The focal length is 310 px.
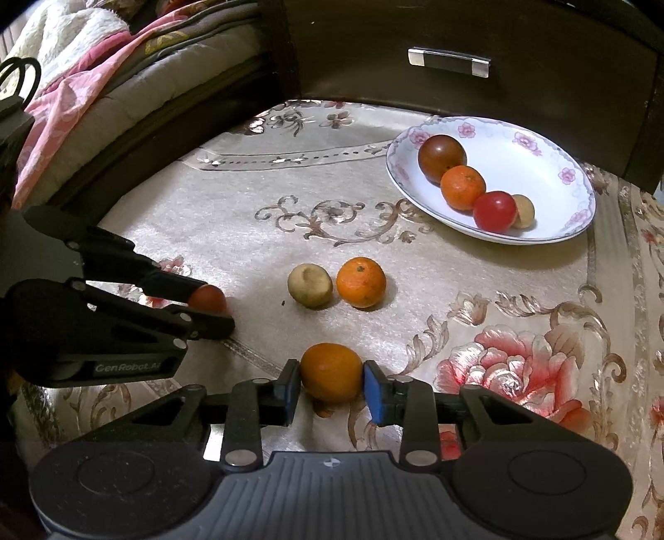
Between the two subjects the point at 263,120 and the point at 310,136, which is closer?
the point at 310,136

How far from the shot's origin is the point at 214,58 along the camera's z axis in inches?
11.95

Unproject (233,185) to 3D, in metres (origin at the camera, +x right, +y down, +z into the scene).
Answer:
(-0.104, -0.111, 0.292)

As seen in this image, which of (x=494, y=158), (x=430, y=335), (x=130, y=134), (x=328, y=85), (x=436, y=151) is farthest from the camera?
(x=328, y=85)

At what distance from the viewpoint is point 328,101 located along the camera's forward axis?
1.181ft

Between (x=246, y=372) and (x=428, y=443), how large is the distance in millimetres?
140

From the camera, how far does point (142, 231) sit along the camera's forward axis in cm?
27.0

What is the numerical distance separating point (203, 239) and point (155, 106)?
0.208 m

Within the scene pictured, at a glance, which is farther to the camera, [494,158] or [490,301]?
[494,158]

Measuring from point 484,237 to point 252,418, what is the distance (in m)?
0.162

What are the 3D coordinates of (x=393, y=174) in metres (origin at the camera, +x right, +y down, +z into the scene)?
(0.043, -0.086, 0.211)

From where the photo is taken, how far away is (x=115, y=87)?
0.223m

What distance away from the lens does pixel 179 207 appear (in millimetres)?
284

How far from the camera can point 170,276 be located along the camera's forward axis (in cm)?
17.8

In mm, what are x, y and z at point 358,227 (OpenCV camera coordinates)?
(19, -50, 233)

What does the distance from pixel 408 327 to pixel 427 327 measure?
1.1 cm

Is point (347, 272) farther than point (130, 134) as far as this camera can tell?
No

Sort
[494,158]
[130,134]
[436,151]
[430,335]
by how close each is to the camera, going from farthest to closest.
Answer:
[130,134]
[494,158]
[436,151]
[430,335]

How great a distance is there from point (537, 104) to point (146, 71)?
438mm

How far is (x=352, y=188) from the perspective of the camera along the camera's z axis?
0.260 meters

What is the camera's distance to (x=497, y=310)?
0.172 m

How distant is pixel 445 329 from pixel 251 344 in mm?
120

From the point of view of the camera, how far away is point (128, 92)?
0.234m
